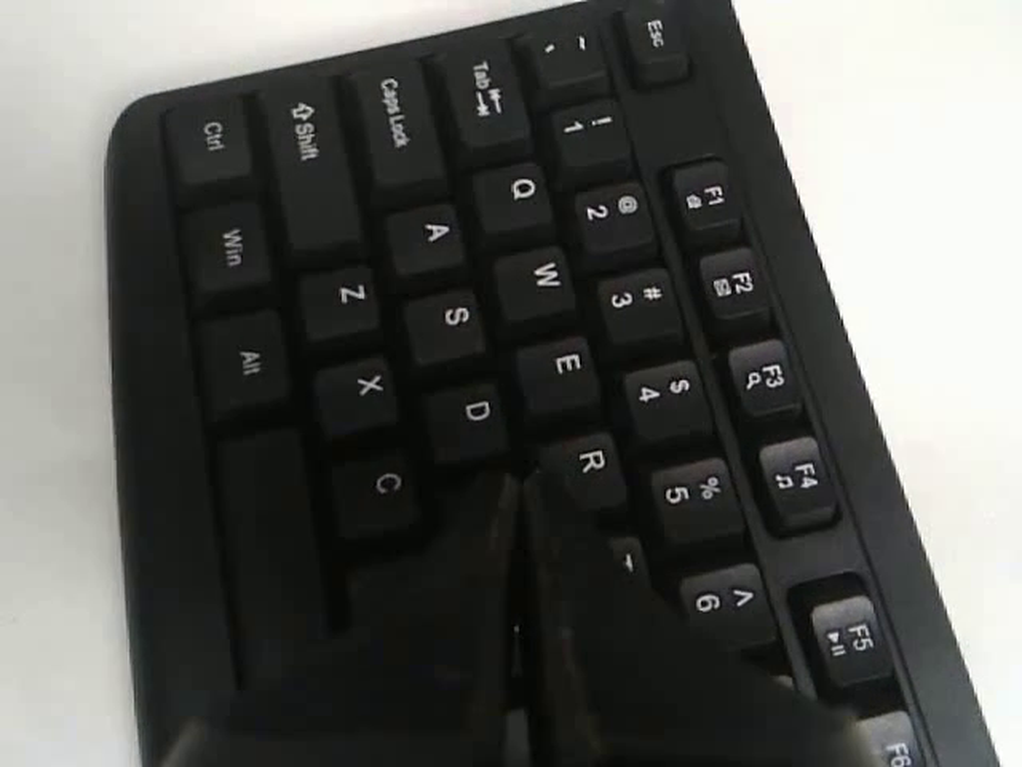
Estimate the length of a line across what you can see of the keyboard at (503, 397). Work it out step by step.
Physical span ≈ 14.4 cm
Edges: (114, 418), (861, 379)
Span in pixels = √((861 - 114)² + (418 - 379)²) = 748 px
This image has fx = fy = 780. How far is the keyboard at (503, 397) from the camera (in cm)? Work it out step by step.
Distance = focal length × physical span / span in pixels = 780 × 14.4 / 748 = 15.0 cm
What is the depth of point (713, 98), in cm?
16.6
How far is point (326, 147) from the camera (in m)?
0.162
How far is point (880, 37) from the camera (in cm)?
18.7
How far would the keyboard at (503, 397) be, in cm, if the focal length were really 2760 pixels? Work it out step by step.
Distance = focal length × physical span / span in pixels = 2760 × 14.4 / 748 = 53.1 cm
